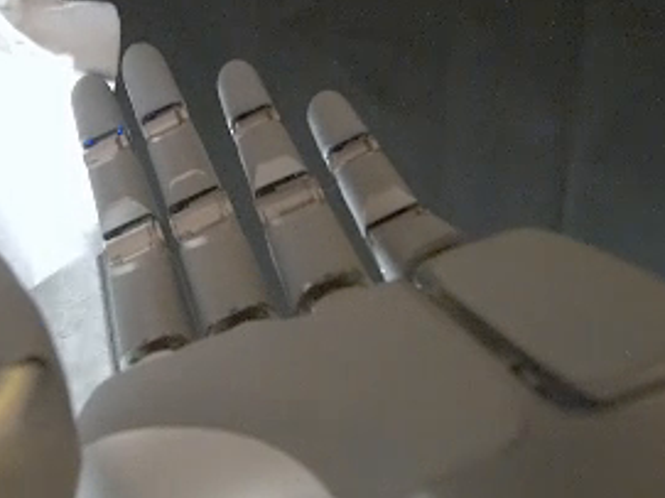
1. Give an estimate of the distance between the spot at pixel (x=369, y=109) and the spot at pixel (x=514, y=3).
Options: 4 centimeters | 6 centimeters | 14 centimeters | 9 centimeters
14 centimeters
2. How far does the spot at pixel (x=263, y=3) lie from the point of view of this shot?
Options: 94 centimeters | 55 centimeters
55 centimeters
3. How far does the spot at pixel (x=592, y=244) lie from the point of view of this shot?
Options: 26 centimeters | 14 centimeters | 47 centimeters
47 centimeters
